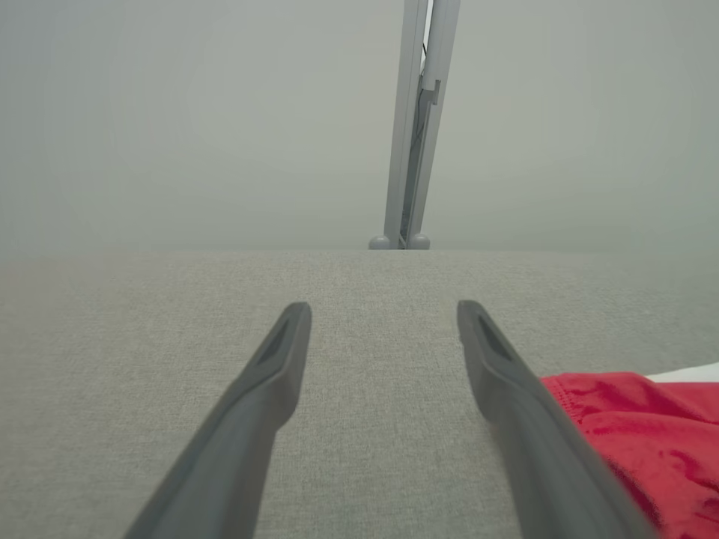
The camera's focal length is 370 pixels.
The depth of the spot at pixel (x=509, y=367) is 75 mm.
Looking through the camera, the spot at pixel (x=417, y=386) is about 226 mm away.
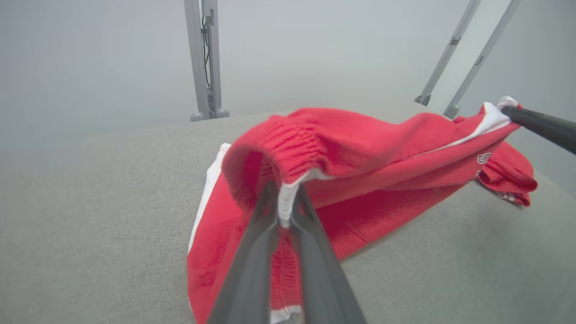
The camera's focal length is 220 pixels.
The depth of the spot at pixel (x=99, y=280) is 180 mm.
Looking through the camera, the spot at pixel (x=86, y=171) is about 271 mm away.
